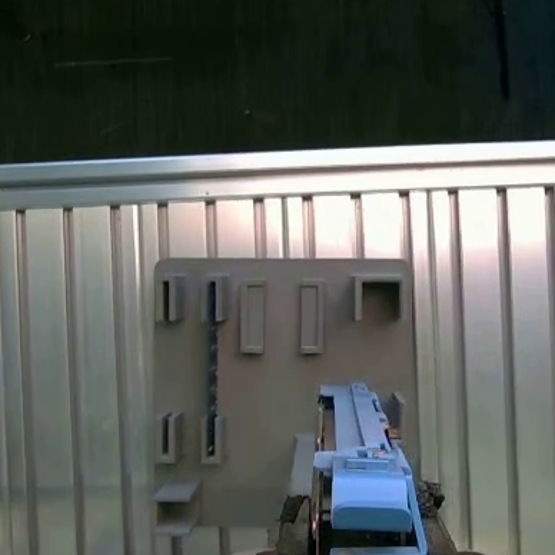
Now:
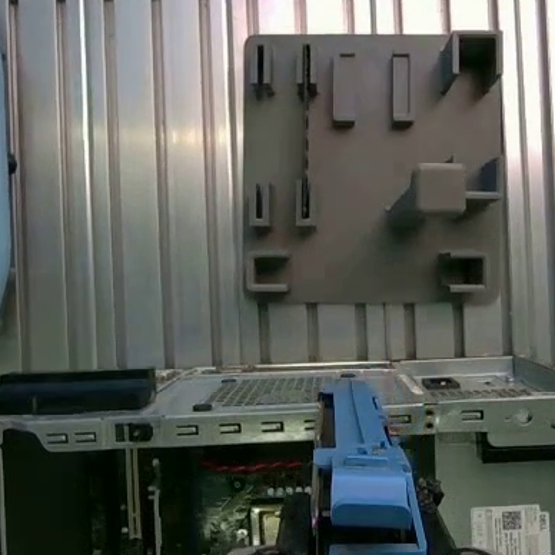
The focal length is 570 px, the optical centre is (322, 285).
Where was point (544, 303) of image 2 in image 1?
[454, 525]
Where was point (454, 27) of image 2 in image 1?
[365, 250]
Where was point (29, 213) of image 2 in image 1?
out of view
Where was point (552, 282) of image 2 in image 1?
[463, 504]
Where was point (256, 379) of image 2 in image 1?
out of view
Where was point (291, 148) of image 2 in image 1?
[200, 374]
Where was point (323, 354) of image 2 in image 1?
out of view
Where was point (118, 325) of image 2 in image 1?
[31, 544]
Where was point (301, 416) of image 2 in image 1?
out of view
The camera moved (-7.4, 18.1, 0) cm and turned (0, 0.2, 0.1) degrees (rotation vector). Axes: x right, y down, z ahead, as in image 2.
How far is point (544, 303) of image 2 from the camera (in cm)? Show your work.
Same point in image 1: (454, 525)
Lens distortion: small
Corrected for the turn = (454, 525) rotated by (0, -0.2, -0.1) degrees = (452, 525)
Disparity in y = 525 − 303 = 222 px
Pixels from centre = 525 − 285 = 240 px
Depth = (focal length × move down − pixels from centre × move ahead) / disparity = (570 × 18.1 − 240 × 0) / 222 = (10317 − 0) / 222 = 10317 / 222 = 46.5 cm
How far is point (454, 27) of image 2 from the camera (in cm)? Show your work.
Same point in image 1: (365, 250)
Lens distortion: small
Corrected for the turn = (365, 250) rotated by (0, -0.2, -0.1) degrees = (363, 250)
Disparity in y = 250 − 27 = 223 px
Pixels from centre = 250 − 285 = -35 px
Depth = (focal length × move down − pixels from centre × move ahead) / disparity = (570 × 18.1 − (-35) × 0) / 223 = (10317 − 0) / 223 = 10317 / 223 = 46.3 cm
